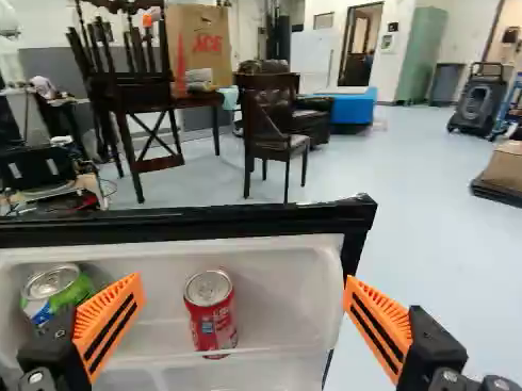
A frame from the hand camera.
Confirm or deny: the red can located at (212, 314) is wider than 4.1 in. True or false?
false
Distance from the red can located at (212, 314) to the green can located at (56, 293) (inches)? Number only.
6.2
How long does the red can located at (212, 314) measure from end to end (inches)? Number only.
3.6
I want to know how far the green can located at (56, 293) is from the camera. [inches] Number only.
9.9
